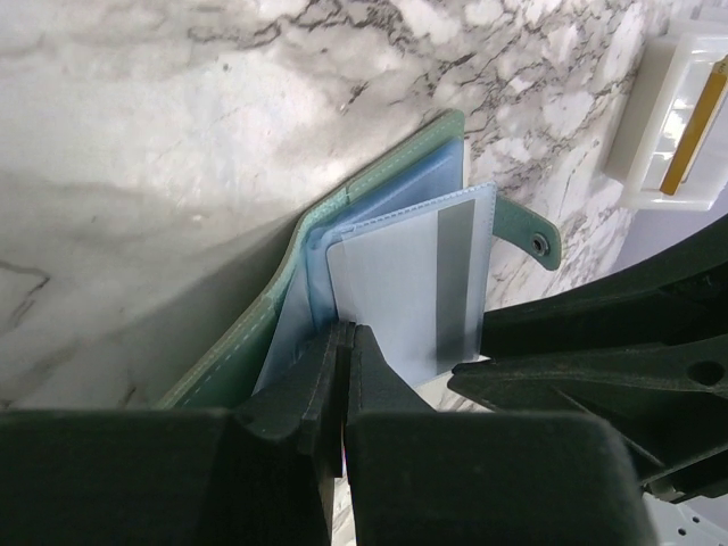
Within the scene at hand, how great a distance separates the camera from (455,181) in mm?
158

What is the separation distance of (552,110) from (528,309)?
0.369 ft

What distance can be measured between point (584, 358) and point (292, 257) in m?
0.107

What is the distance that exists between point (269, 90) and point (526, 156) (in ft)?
0.540

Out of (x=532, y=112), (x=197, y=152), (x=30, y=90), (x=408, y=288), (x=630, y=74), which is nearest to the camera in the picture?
(x=30, y=90)

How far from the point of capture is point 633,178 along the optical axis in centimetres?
33.0

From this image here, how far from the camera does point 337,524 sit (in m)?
0.069

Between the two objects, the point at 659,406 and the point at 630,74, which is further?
the point at 630,74

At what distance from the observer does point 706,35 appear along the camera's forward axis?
274 mm

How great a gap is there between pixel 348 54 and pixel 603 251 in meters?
0.515

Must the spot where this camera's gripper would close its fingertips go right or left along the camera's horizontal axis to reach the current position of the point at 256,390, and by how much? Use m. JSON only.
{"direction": "left", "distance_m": 0.022}

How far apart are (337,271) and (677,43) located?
301mm

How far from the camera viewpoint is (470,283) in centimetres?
15.9

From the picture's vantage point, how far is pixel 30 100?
2.65 inches

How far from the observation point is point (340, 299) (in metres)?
0.134

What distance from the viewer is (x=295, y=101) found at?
10.5 centimetres

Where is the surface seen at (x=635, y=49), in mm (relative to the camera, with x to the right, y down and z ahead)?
(177, -151, 291)

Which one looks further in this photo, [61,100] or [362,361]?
[362,361]

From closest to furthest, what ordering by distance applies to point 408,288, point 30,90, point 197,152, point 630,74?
1. point 30,90
2. point 197,152
3. point 408,288
4. point 630,74

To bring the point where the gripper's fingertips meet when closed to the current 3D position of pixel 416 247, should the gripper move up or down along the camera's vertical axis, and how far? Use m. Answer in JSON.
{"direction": "up", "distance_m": 0.028}

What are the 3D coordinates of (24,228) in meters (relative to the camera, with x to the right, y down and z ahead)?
(-0.057, -0.008, 0.074)

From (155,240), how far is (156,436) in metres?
0.069

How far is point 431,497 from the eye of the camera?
1.18 inches

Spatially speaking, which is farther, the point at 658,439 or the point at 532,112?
the point at 532,112

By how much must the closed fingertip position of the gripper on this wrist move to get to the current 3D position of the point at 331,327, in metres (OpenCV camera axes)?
(-0.004, -0.004, -0.012)

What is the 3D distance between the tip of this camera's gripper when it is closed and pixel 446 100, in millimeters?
86

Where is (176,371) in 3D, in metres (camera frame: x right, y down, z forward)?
(-0.048, 0.023, 0.112)
